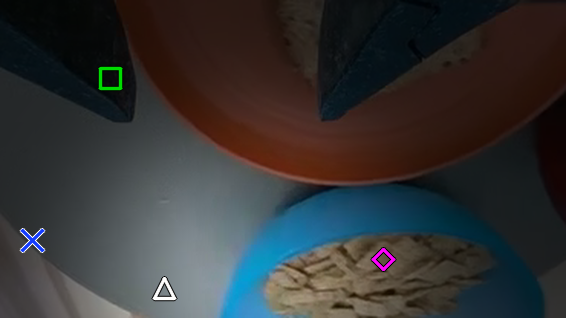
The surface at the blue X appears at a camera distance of 29.6 cm.
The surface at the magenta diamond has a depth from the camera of 26.6 cm.
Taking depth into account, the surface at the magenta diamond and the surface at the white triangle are 15.0 cm apart.
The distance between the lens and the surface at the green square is 9.2 cm.
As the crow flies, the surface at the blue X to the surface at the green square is 24.6 cm.
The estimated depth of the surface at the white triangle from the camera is 32.6 cm.
